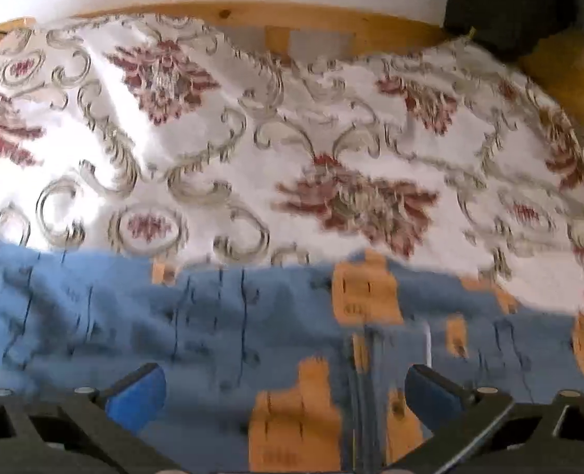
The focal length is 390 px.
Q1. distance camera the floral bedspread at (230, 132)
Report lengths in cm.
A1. 42.9 cm

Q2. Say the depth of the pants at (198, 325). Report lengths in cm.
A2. 19.9 cm

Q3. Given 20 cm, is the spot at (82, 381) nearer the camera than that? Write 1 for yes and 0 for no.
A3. 1

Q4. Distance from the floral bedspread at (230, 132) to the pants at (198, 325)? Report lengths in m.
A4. 0.285 m

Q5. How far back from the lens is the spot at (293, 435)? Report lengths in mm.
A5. 153 mm

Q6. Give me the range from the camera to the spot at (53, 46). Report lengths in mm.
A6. 384 mm

